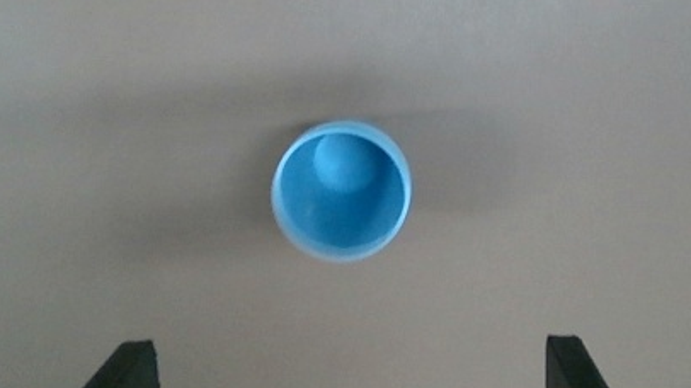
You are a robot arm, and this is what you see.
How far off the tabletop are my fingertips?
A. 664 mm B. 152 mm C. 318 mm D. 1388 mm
C
